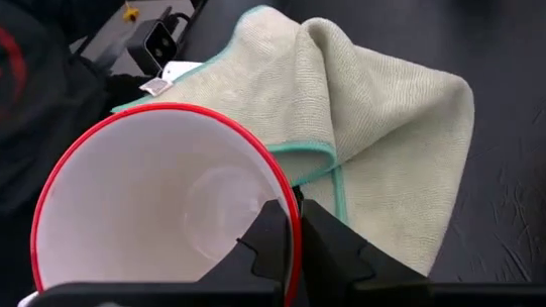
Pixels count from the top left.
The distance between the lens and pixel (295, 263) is 93 millimetres.
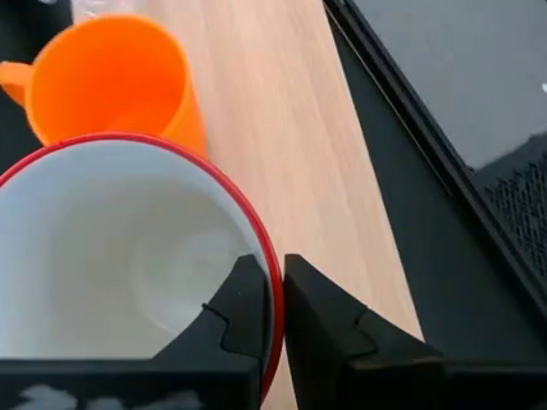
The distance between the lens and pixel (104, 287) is 139 millimetres.
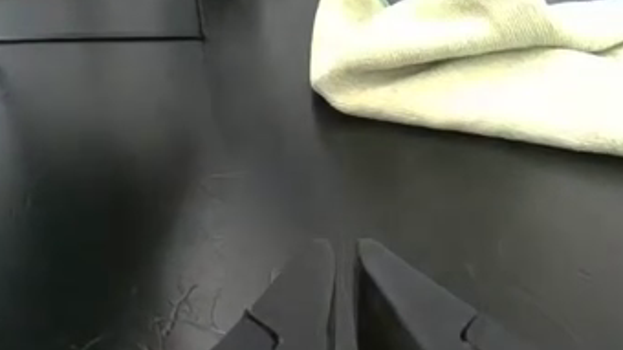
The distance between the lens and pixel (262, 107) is 396 millimetres.
